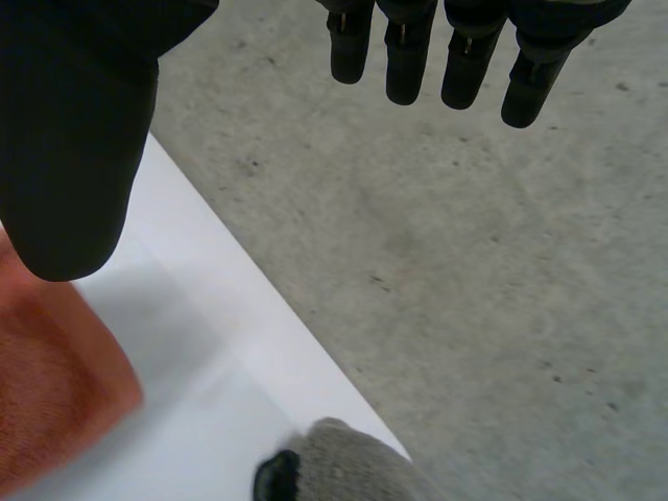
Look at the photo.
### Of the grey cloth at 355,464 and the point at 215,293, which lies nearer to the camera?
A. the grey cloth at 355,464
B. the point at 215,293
A

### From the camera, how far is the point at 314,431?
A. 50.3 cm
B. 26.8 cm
B

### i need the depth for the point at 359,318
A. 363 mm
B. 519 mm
B

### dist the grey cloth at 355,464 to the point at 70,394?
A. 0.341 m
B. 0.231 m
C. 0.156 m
C

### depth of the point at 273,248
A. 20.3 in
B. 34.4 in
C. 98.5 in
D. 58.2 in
A

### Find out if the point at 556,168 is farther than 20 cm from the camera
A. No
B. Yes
B

